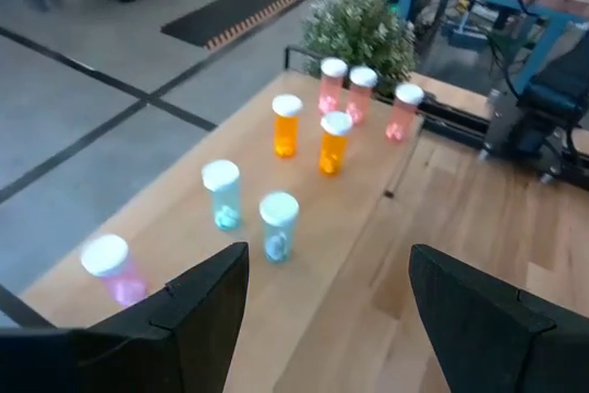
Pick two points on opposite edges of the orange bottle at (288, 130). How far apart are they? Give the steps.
Physical size ~ 6.3 cm
Endpoints: (286, 94), (290, 156)
Apparent size = sqrt((290 - 286)**2 + (156 - 94)**2) = 62 px
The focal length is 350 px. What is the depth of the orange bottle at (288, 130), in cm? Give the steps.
Distance = focal length * physical size / apparent size = 350 * 6.3 / 62 = 35.6 cm
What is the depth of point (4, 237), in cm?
138.5
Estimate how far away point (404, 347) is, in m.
0.40
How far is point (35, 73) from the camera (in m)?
2.09
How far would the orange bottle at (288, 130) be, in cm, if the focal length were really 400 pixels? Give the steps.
Distance = focal length * physical size / apparent size = 400 * 6.3 / 62 = 40.6 cm
